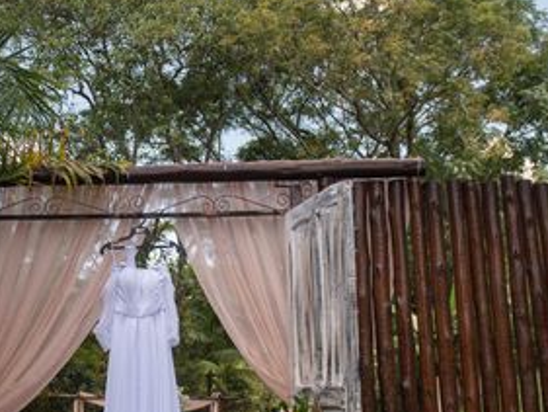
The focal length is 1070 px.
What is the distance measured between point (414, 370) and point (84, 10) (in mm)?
14097

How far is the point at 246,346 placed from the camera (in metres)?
6.35

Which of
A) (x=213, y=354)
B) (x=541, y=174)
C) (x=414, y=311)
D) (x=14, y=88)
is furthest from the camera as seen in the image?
(x=213, y=354)

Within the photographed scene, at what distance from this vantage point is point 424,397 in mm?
5694

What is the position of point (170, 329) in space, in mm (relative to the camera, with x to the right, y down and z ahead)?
(-551, 657, 5670)

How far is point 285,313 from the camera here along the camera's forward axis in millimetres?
6367

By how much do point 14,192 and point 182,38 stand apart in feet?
41.3

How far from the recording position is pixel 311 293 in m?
5.89

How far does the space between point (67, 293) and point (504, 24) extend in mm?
13630

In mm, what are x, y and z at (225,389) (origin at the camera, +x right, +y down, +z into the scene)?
(-953, 3605, 20901)

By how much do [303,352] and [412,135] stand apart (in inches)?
517

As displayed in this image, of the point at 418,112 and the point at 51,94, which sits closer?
the point at 51,94

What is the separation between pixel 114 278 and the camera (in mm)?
5703

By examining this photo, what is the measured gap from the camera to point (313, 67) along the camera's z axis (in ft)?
60.7

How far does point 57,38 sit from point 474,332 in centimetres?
1339

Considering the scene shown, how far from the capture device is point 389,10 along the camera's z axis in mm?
18250

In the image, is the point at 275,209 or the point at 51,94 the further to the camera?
the point at 275,209

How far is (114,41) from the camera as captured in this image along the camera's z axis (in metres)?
18.8

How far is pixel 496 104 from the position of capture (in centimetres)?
1979

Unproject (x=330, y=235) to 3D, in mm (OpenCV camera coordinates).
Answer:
(283, 150, 5497)

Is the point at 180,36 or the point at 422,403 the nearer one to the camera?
the point at 422,403

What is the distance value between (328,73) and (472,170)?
2.94 m

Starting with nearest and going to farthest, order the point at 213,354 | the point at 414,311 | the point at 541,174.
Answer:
the point at 414,311, the point at 541,174, the point at 213,354
